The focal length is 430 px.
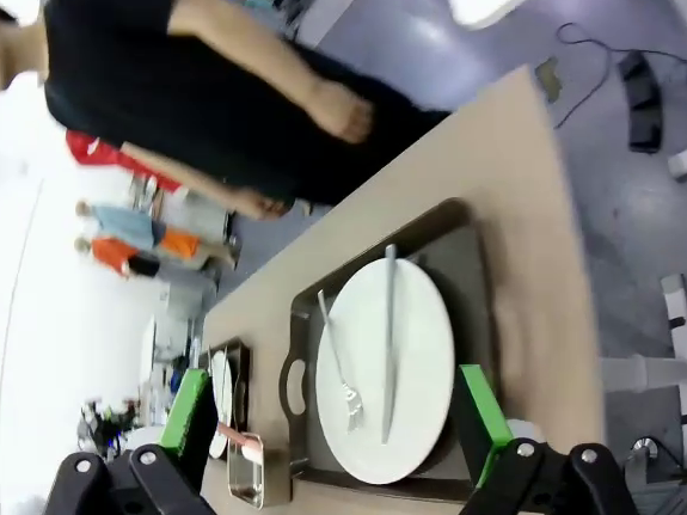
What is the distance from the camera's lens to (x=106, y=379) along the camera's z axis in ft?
13.968

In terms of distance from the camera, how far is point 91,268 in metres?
4.487

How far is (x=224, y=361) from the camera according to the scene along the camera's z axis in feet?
3.243

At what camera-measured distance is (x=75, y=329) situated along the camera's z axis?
13.741 ft

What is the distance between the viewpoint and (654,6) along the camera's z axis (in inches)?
38.58

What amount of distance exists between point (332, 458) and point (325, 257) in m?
0.308

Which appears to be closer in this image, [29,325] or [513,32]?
[513,32]

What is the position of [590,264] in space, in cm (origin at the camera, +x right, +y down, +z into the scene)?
(73.1, 2.0, 114.0)

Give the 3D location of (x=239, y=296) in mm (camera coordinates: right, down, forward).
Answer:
(-256, 97, 1044)

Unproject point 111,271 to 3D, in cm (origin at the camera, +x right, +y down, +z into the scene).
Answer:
(-274.7, 16.4, 463.7)

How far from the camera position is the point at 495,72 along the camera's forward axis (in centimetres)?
162.9

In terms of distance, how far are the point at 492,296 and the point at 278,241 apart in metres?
3.055

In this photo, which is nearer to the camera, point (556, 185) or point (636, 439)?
point (556, 185)

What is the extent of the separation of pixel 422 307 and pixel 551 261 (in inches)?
6.47

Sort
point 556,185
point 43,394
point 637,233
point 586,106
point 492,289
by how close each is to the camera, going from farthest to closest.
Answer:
point 43,394
point 586,106
point 637,233
point 492,289
point 556,185

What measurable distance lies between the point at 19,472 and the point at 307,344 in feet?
15.622

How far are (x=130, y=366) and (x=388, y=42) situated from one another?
426.6 centimetres

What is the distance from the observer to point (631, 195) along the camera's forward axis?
104.5 cm

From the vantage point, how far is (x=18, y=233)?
13.079 ft

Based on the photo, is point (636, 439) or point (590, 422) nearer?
point (590, 422)

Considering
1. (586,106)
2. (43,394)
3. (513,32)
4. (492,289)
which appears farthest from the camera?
(43,394)

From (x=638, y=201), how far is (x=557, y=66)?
0.626 metres

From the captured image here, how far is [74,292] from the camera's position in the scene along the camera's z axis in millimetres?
4286
